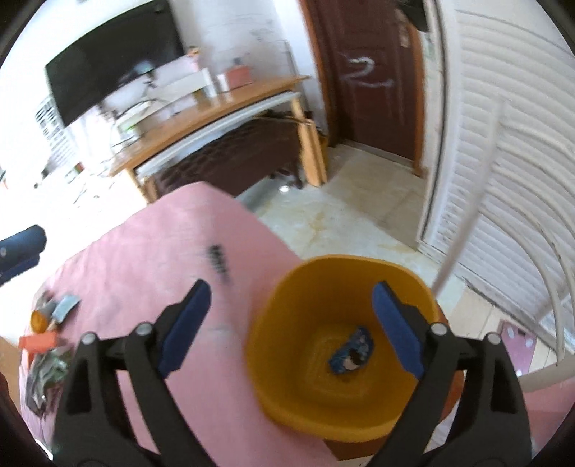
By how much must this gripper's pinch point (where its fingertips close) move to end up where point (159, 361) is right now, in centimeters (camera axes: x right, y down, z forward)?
(-4.6, 0.9, -7.5)

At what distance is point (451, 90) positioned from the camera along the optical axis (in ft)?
1.41

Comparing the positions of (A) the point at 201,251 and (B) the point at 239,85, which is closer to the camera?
(A) the point at 201,251

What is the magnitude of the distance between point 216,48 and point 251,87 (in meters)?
0.53

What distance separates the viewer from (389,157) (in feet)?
5.17

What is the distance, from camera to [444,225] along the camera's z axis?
0.74 m

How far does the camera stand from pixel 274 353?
29.0cm

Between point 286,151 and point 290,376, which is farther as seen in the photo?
point 286,151

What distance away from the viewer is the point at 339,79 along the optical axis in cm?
145.9

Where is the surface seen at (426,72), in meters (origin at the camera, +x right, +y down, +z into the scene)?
(0.775, -0.887, 0.857)

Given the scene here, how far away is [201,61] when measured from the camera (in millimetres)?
1166

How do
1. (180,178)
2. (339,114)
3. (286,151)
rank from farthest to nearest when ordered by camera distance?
(339,114), (286,151), (180,178)

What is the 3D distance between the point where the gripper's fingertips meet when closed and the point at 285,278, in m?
0.16

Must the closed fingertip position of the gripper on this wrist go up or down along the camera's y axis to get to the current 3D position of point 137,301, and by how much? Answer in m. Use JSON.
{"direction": "down", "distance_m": 0.038}

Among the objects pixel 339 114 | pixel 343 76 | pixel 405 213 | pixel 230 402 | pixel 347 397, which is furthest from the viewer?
pixel 339 114

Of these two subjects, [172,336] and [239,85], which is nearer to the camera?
[172,336]

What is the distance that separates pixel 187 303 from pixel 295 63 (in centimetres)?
213.4

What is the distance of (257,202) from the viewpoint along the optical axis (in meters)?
1.55

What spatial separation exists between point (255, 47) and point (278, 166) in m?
1.11

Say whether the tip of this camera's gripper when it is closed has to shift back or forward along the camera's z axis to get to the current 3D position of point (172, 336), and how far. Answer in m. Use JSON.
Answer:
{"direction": "back", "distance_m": 0.063}

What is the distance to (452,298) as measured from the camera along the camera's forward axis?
0.75 metres

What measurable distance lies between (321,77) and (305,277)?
5.794 feet

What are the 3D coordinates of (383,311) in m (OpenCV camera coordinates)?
(0.044, 0.041, 0.094)

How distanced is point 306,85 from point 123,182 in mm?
1694

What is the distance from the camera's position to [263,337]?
252 millimetres

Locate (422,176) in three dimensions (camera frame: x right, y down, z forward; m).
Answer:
(0.936, -0.353, 1.357)

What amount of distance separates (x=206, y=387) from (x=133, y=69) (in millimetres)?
1683
